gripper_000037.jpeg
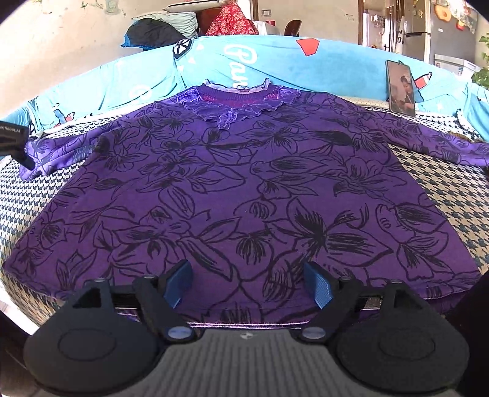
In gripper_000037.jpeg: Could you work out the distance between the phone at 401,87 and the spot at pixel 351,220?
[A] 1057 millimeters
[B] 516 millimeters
B
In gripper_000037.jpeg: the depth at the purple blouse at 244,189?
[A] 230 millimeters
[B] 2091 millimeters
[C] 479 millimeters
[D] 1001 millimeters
A
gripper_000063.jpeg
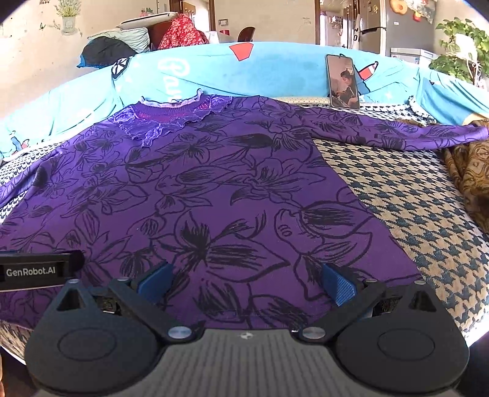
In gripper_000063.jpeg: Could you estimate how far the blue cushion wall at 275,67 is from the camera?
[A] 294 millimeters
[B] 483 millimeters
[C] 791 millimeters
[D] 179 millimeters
B
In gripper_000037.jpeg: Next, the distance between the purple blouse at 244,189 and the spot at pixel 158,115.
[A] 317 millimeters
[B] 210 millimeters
A
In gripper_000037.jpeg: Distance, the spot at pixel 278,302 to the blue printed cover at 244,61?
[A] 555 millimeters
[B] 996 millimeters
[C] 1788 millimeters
A
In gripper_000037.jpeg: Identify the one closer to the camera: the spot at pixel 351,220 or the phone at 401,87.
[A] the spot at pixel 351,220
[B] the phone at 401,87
A
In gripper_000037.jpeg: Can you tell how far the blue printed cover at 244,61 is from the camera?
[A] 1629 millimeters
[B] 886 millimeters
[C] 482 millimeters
C
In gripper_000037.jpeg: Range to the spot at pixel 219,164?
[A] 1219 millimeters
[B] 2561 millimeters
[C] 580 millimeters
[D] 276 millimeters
D
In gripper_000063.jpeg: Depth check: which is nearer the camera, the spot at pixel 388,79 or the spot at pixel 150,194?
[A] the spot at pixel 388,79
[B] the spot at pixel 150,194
B
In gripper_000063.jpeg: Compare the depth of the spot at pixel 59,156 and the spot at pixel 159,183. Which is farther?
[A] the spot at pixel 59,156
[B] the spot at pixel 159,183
A
